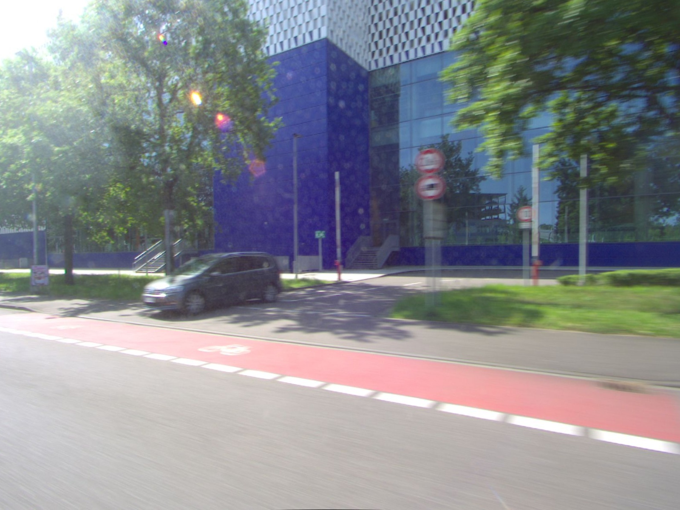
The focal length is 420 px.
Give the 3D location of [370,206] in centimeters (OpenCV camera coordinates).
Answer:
(270, -418, 3770)

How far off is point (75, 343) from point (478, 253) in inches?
1171

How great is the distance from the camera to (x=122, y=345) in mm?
7697

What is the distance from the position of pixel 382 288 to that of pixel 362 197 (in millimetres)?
18553

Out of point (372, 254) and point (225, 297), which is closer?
point (225, 297)

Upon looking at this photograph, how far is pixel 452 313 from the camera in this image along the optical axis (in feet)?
31.2

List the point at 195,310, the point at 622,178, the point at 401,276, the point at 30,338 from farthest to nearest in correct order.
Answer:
1. the point at 401,276
2. the point at 622,178
3. the point at 195,310
4. the point at 30,338

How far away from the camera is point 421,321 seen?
367 inches

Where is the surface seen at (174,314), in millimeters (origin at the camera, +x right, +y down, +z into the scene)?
(-4684, 1612, 11679)

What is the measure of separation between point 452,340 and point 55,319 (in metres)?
10.5

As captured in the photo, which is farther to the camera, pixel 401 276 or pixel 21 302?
pixel 401 276

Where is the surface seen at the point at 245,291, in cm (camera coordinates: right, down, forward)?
(-292, 108, 1272)

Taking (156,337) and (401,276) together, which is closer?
(156,337)

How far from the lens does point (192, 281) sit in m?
11.3

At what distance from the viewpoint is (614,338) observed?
24.3ft

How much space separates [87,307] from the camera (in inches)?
534

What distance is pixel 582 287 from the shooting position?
16346 millimetres

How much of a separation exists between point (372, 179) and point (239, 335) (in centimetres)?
3104

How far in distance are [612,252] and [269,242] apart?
25.0 m

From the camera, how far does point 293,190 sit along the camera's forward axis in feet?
110

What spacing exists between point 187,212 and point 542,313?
17.7 meters

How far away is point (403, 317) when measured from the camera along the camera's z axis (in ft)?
32.2

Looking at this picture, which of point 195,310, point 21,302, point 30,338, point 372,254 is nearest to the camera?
point 30,338
